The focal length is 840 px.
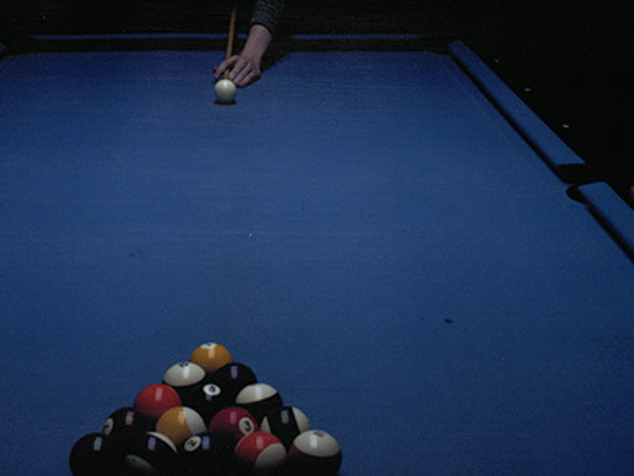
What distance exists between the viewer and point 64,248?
184 cm

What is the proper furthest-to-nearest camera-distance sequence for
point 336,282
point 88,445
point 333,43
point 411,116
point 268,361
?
point 333,43
point 411,116
point 336,282
point 268,361
point 88,445

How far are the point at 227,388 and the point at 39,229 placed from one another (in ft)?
2.72

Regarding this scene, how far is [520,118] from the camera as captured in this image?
2.69 metres

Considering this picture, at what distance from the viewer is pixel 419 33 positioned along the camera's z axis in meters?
3.80

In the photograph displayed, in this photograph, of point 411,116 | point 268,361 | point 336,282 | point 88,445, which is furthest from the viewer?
point 411,116

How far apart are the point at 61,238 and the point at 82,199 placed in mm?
242

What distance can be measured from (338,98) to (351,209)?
1020 millimetres

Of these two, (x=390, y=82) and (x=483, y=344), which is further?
(x=390, y=82)

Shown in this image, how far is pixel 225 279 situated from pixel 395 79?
5.87ft

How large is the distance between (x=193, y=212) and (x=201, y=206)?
0.05 metres

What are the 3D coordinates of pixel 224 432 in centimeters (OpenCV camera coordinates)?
(-14, 28, 123)

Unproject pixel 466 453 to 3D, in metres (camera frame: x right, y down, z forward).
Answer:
(0.22, 0.31, 1.26)

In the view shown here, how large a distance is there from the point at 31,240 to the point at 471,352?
39.7 inches

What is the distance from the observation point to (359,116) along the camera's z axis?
2.84 m

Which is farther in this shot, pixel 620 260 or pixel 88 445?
pixel 620 260

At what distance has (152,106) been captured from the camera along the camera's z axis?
9.41 ft

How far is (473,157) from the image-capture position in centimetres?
245

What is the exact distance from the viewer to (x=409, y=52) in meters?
3.67

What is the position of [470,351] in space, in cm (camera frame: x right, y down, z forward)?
(27, 20, 152)

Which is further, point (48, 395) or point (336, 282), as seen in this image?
point (336, 282)

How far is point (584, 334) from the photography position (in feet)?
5.26

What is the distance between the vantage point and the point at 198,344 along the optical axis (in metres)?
1.49
